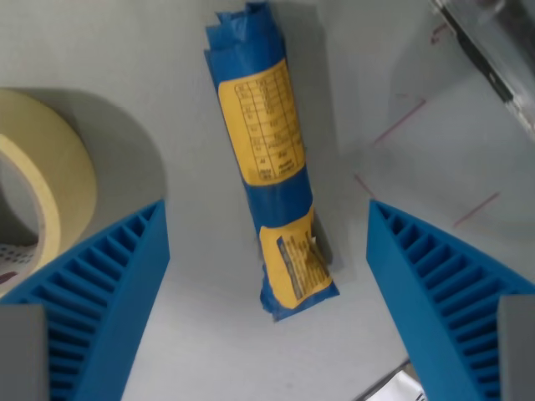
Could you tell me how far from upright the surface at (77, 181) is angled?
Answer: 0 degrees
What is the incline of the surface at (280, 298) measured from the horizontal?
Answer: 23 degrees
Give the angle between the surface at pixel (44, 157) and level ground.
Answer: 89 degrees
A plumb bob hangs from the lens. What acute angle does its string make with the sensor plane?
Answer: 68 degrees
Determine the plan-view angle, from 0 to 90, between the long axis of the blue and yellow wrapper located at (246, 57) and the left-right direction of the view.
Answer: 76 degrees
